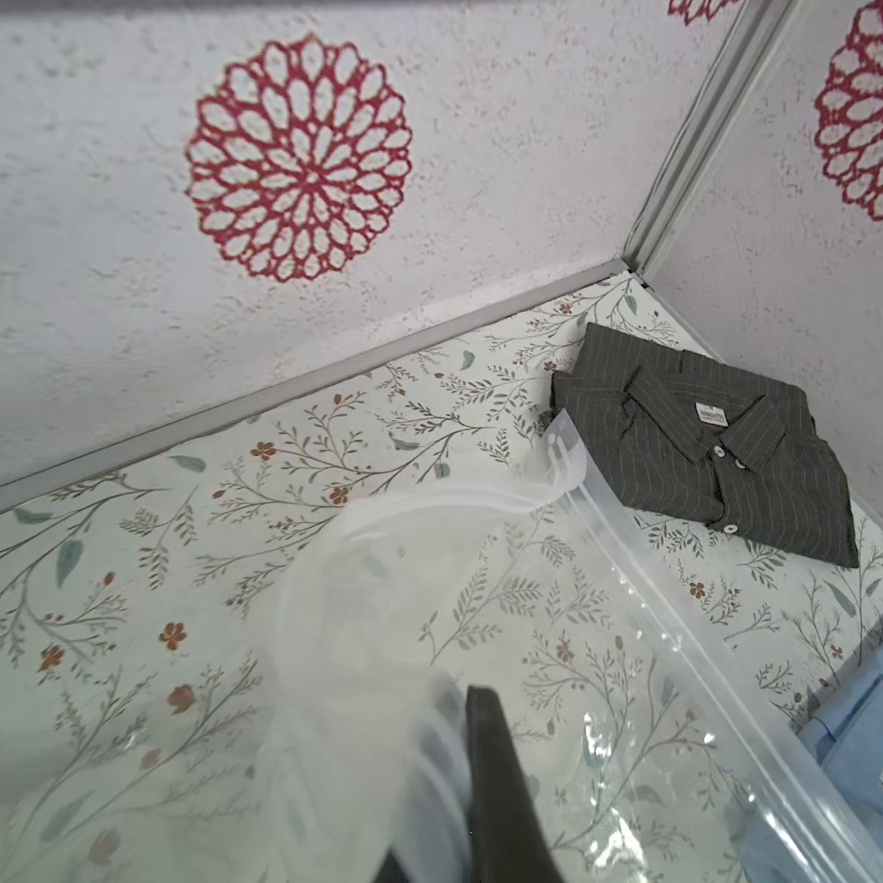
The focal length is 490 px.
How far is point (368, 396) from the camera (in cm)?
46.1
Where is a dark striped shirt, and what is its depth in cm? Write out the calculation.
Position in the image: (749, 476)
Endpoints: (552, 398), (846, 482)
Size in pixels = sqrt((846 - 552)^2 + (482 - 398)^2) = 306 px
True size ≈ 30.7 cm
Distance = focal length * true size / size in pixels = 490 * 30.7 / 306 = 49.2 cm
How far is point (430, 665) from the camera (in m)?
0.350
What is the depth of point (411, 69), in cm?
33.1
